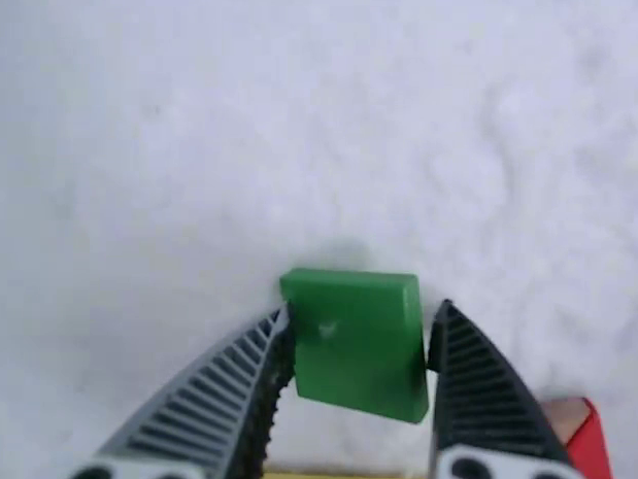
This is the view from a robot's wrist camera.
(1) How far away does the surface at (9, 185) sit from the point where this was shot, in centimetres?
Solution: Approximately 12.3 cm
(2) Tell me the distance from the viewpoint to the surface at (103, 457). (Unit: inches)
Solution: Approximately 3.0 in
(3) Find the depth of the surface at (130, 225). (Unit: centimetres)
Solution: Approximately 12.4 cm
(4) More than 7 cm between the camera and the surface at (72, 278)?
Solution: Yes
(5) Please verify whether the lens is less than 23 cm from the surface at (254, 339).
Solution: Yes
